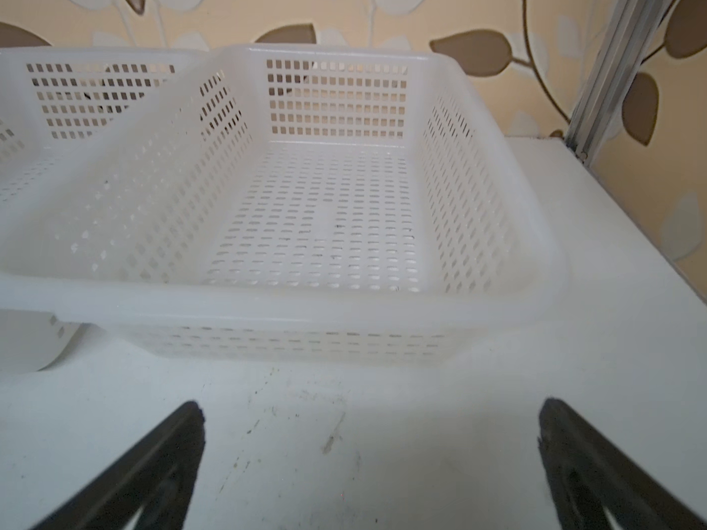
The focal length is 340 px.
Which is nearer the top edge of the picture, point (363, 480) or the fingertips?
the fingertips
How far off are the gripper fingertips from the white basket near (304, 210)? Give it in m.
0.252
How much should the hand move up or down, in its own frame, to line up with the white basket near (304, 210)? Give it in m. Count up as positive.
-0.045
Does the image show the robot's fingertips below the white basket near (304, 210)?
yes
